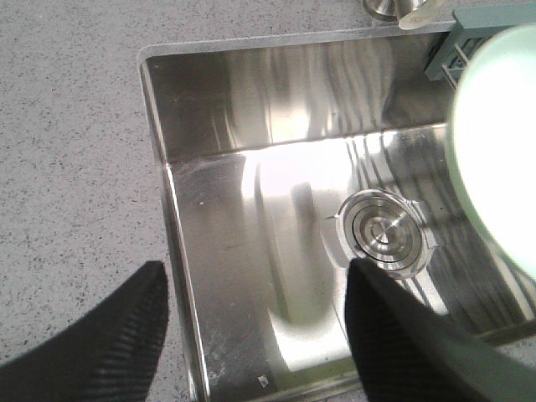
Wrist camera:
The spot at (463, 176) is 10 centimetres above the work surface.
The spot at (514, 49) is 9 centimetres above the work surface.
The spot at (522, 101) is 8 centimetres above the work surface.
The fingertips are 18 centimetres off the work surface.
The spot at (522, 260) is 8 centimetres above the work surface.
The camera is 30 centimetres above the work surface.
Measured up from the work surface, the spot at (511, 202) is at 7 centimetres.
